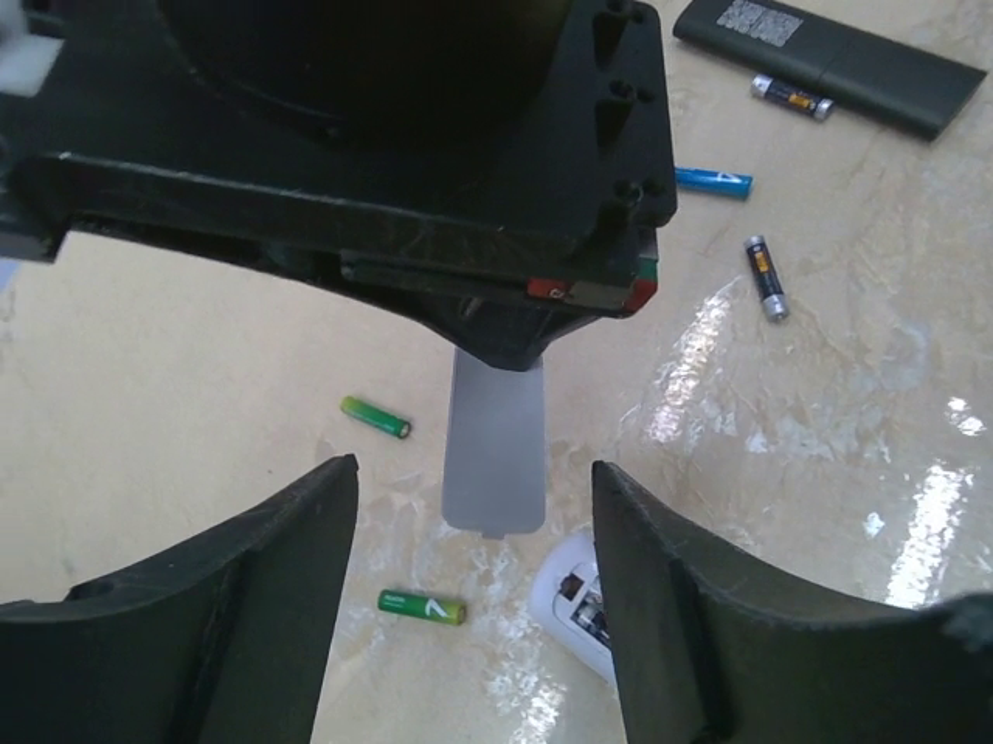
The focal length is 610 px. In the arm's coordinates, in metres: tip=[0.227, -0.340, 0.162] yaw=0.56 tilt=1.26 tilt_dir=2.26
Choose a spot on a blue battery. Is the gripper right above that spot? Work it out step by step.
Blue battery: pixel (730, 185)
Going straight down, the gripper lands at: (491, 486)
Gap right in the image: about 0.078 m
Gap up in the image: about 0.172 m
Image right, in the arm's axes = (cos(yaw), sin(yaw)) = (cos(0.56), sin(0.56)) = (0.847, 0.531)
Image up, in the arm's axes = (-sin(yaw), cos(yaw)) = (-0.531, 0.847)
Move = gap right * image right + gap up * image up = 0.078 * (0.847, 0.531) + 0.172 * (-0.531, 0.847) = (-0.025, 0.187) m
Target = tip + move = (0.227, -0.340) + (-0.025, 0.187) = (0.202, -0.153) m
Length of the move = sqrt((-0.025)^2 + 0.187^2) = 0.189 m
Lined up (within 0.02 m)? 0.189 >= 0.02, so no
